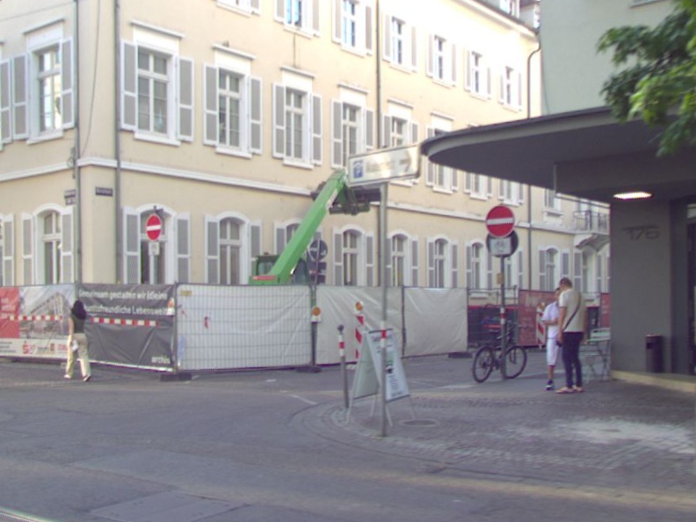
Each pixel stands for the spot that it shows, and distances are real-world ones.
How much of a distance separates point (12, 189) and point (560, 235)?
27377mm

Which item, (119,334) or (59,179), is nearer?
(119,334)

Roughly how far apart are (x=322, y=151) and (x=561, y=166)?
15.1 meters

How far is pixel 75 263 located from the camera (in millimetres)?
21061

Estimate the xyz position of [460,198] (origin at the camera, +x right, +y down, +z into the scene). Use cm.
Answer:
(433, -238, 3516)

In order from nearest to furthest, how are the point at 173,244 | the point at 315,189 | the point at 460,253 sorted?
the point at 173,244
the point at 315,189
the point at 460,253

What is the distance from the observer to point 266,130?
2599cm

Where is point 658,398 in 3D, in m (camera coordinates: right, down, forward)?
(4.31, 1.88, 12.68)

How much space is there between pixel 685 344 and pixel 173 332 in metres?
9.57

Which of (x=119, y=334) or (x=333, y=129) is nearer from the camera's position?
(x=119, y=334)

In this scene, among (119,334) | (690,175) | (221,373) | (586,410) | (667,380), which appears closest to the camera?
(586,410)

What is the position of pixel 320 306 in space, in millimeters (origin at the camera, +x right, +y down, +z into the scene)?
(-761, 1173, 23376)

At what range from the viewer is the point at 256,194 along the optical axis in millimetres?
25525

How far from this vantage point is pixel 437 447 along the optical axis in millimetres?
9285

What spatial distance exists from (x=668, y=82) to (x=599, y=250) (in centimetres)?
3962

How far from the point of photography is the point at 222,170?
24416 millimetres

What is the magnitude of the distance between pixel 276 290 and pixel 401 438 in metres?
9.65

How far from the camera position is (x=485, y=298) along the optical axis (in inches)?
1434

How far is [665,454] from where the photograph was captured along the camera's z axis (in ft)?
28.3

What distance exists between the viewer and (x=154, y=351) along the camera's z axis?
1825 centimetres

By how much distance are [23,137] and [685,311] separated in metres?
16.3

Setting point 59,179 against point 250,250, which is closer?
point 59,179

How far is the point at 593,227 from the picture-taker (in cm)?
4617
